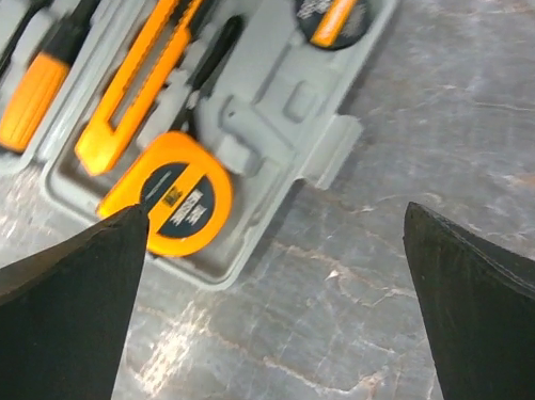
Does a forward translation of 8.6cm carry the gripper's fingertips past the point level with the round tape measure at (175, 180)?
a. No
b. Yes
b. Yes
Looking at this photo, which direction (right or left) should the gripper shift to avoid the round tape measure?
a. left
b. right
b. right
